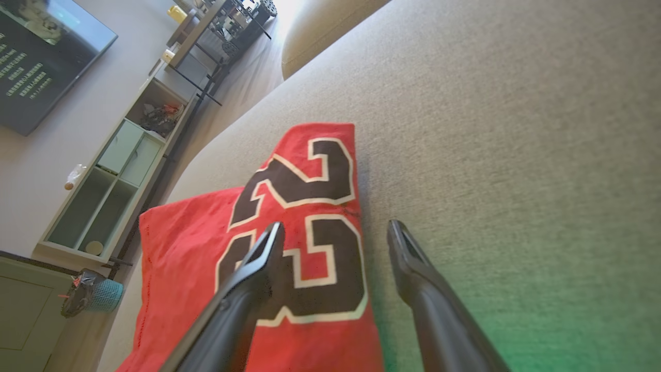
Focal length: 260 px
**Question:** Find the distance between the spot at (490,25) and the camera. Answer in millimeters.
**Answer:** 135

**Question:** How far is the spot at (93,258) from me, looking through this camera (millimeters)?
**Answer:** 1643

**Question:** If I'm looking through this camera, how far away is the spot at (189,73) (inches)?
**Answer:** 93.9

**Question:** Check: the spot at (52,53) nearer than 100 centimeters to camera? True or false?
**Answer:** False.

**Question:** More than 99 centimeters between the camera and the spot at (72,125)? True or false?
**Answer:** True.

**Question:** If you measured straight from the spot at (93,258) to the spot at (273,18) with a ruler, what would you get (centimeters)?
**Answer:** 255.4

